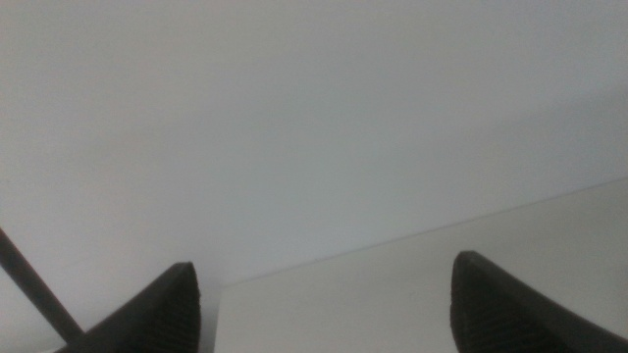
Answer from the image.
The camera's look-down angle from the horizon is 29 deg.
